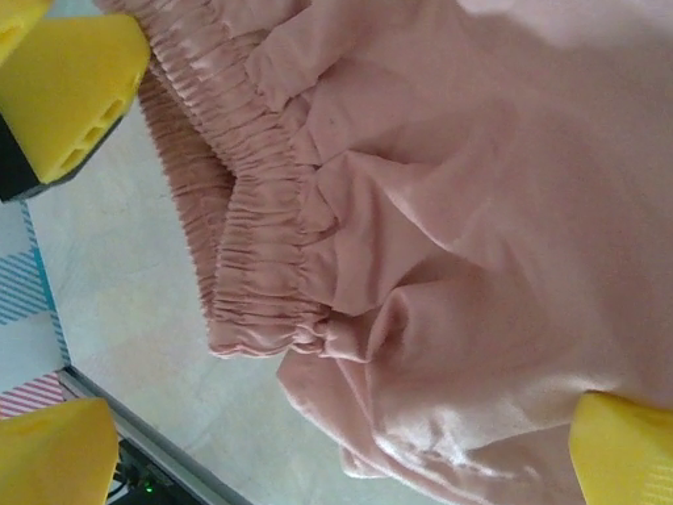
**Question:** Depth estimate for the spot at [270, 414], please. Give it in cm. No need to be exact.
**Answer:** 32 centimetres

**Question:** Depth estimate for the cloth seen at [484, 203], please. Give it in cm. No need to be exact.
**Answer:** 12 centimetres

**Question:** Depth estimate for the spot at [34, 61], please. Give it in cm. No need to be exact.
**Answer:** 17 centimetres

**Question:** Depth estimate for the spot at [408, 205], please. Give it in cm. No need to be exact.
**Answer:** 14 centimetres

